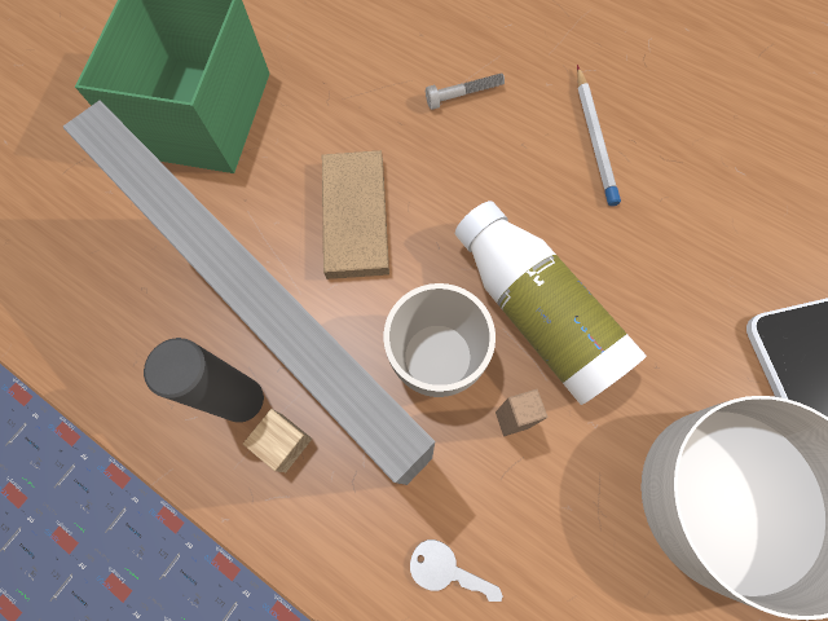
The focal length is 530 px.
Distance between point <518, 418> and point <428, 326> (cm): 9
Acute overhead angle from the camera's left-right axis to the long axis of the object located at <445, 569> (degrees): 33
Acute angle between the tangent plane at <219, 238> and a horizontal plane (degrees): 0
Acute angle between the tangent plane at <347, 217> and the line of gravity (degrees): 90
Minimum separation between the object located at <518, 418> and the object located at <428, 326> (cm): 2
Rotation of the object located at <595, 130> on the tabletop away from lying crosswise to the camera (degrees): 83
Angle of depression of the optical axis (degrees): 71
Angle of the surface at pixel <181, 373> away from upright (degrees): 90
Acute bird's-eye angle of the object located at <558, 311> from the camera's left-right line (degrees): 54
